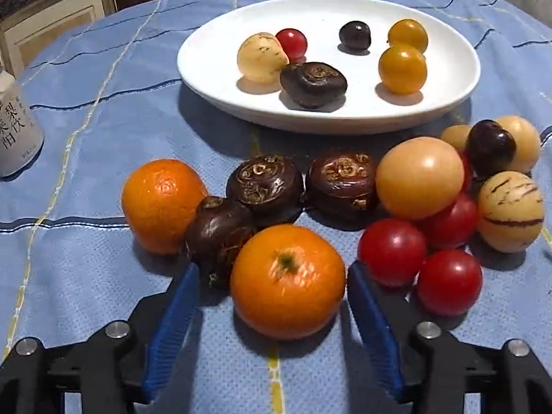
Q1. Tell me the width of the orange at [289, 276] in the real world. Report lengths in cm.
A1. 4.2 centimeters

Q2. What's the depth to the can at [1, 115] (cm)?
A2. 19.3 centimeters

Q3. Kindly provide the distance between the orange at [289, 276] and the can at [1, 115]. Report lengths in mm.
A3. 262 millimeters

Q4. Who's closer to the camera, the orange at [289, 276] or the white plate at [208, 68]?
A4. The orange

